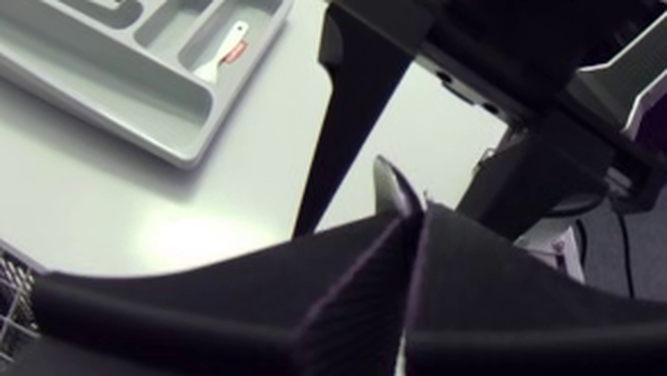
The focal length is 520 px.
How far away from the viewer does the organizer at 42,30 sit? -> 0.460 m
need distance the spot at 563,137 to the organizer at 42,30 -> 0.506 m
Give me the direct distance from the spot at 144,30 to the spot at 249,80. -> 0.122 m
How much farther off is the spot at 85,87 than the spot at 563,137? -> 0.297 m
